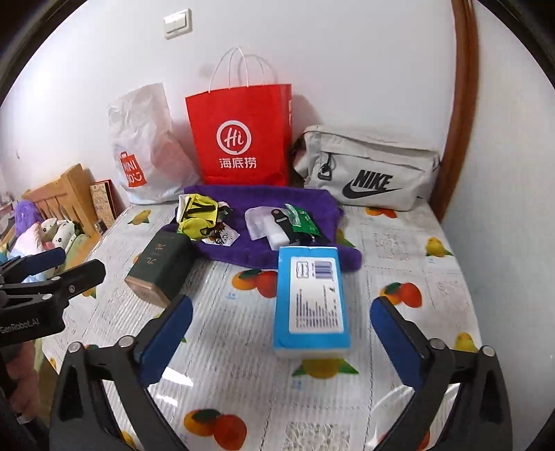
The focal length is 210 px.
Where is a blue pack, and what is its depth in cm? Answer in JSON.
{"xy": [310, 295], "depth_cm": 26.1}
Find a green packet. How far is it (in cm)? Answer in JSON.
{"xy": [302, 219], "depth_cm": 40.7}
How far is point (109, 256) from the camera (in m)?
0.389
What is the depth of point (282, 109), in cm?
40.1
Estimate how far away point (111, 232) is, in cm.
45.7
